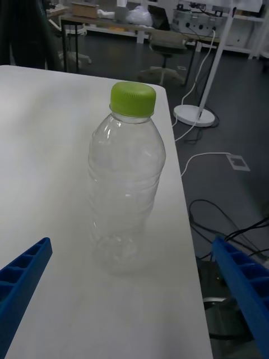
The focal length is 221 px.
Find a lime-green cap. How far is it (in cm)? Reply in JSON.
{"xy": [133, 99], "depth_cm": 14.2}
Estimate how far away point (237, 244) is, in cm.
122.2
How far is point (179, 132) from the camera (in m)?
2.111
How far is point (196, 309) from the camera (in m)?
0.239
